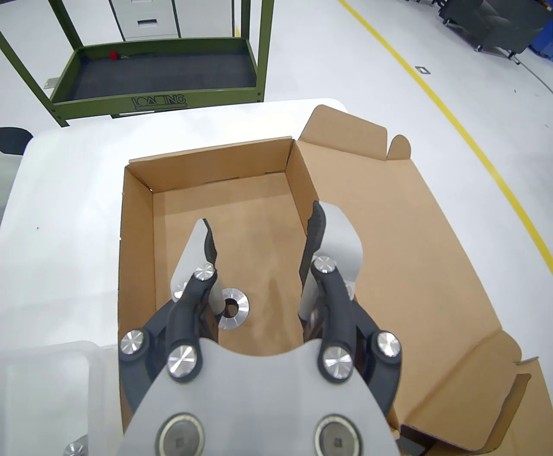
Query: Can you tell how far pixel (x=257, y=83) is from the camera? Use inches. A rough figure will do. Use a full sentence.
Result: The camera's distance to pixel (x=257, y=83) comes out to 25 inches.
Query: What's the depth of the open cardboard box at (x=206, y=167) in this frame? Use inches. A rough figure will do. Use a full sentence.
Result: The distance between the lens and the open cardboard box at (x=206, y=167) is 11 inches.
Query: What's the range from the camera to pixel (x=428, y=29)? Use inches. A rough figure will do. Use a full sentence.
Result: In this image, the depth of pixel (x=428, y=29) is roughly 85 inches.
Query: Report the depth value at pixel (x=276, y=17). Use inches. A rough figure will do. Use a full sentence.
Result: The range from the camera to pixel (x=276, y=17) is 72 inches.
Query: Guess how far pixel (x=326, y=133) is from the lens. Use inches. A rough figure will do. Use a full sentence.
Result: Seen from the camera, pixel (x=326, y=133) lies at a depth of 11 inches.
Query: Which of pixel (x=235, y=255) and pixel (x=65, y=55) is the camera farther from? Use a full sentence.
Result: Of pixel (x=235, y=255) and pixel (x=65, y=55), the more distant from the viewpoint is pixel (x=65, y=55).
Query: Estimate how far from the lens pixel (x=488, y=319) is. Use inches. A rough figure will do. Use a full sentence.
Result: Pixel (x=488, y=319) has a depth from the camera of 11 inches.
